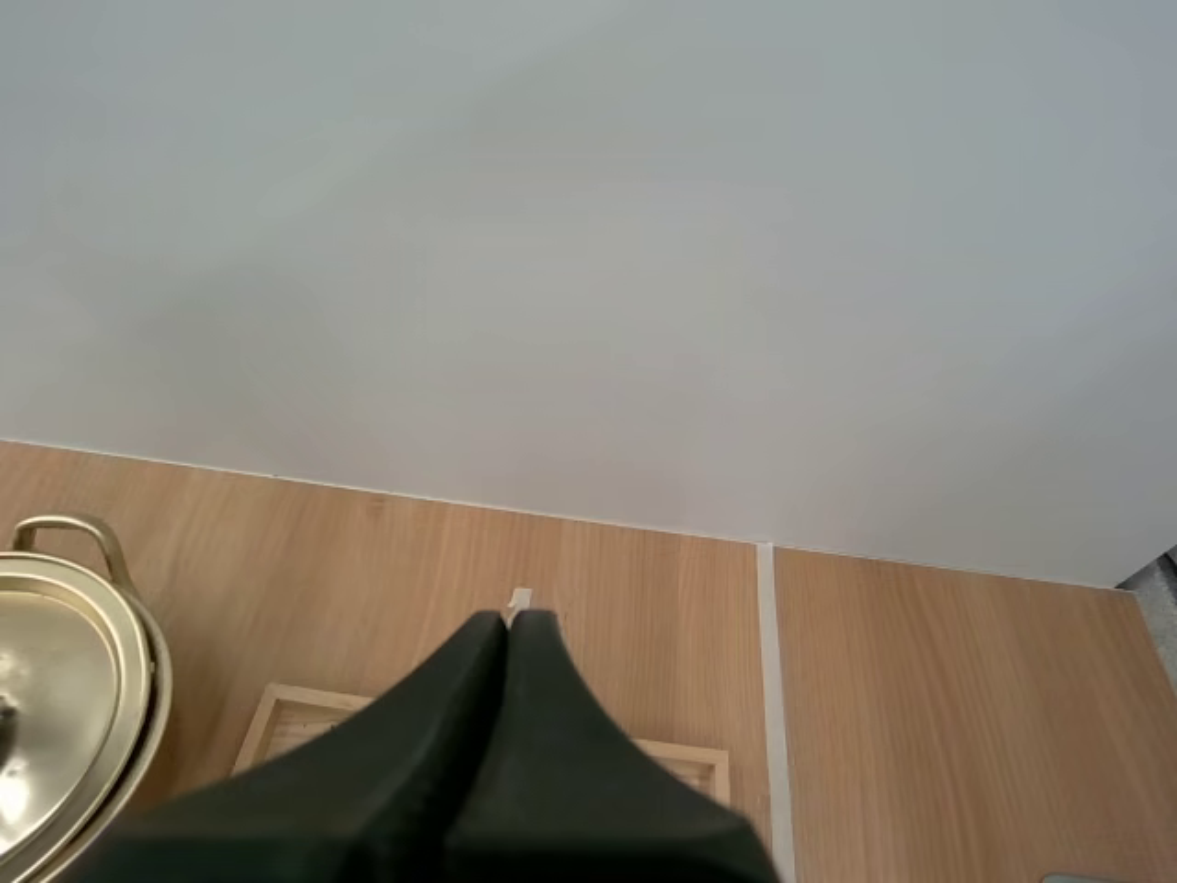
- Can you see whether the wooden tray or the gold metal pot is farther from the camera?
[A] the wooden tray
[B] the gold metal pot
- A
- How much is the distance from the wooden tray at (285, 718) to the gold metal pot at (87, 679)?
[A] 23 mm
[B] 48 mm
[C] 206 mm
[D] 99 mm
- D
